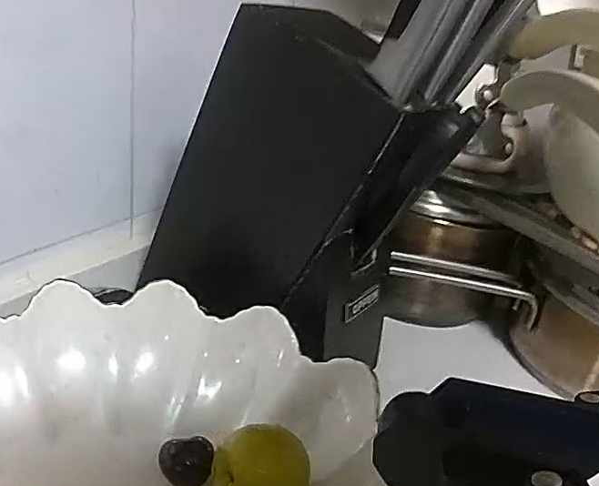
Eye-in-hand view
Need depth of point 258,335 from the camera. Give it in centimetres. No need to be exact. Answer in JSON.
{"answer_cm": 31}
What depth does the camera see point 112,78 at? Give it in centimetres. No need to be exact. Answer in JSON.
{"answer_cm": 36}
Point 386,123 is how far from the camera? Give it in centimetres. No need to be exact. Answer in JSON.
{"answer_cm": 25}
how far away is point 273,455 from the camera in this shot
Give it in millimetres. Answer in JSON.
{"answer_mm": 243}
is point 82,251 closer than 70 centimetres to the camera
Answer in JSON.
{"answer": true}
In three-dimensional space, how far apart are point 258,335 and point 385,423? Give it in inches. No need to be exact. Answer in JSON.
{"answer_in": 7}
